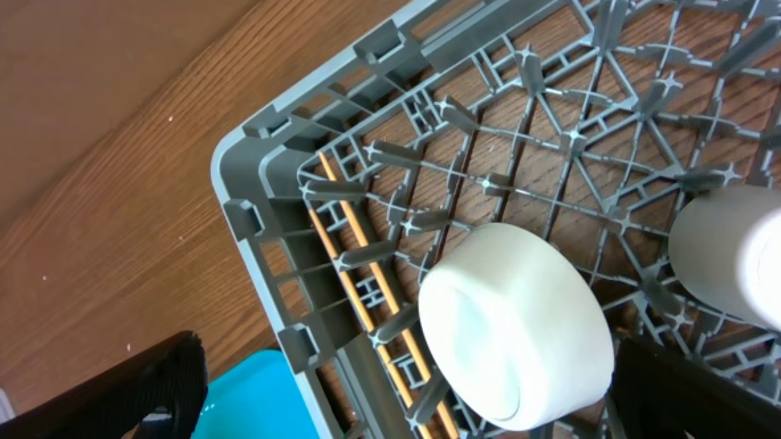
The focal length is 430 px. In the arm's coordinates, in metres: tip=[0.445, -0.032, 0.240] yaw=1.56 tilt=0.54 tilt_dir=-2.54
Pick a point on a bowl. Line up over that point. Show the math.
Bowl: pixel (520, 320)
Spot straight below the gripper: (493, 269)
Gap right in the picture: about 0.015 m
Gap up in the picture: about -0.022 m
Picture right, in the arm's axes = (cos(yaw), sin(yaw)) = (cos(1.56), sin(1.56)) = (0.011, 1.000)
Picture up, in the arm's axes = (-sin(yaw), cos(yaw)) = (-1.000, 0.011)
Move = gap right * picture right + gap up * picture up = 0.015 * (0.011, 1.000) + (-0.022) * (-1.000, 0.011) = (0.022, 0.015) m
Target = tip + move = (0.445, -0.032) + (0.022, 0.015) = (0.467, -0.017) m
Length of the move = sqrt(0.022^2 + 0.015^2) = 0.027 m
Lined up to begin with (within 0.02 m)? 0.027 >= 0.02, so no
